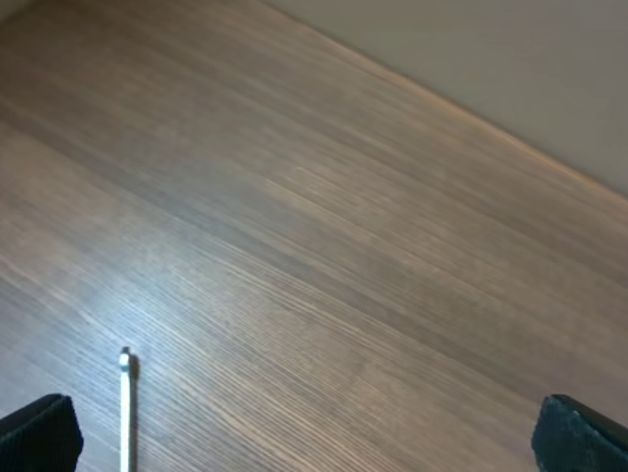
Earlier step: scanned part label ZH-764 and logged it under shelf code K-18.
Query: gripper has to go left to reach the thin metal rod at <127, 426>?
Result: yes
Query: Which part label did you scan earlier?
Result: ZH-764
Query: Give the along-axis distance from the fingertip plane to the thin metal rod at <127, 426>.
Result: around 172 mm
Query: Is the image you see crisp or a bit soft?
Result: A bit soft and blurry
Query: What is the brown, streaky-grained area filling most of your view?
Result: A wood-grain surface
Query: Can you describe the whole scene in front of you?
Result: I see a brown wood-grain surface with a plain greyish area beyond its edge at the upper right. A thin, pale, rod-like object lies near the bottom left, close to a patch of reflected light. Two dark gripper tips show at the lower left and lower right edges.
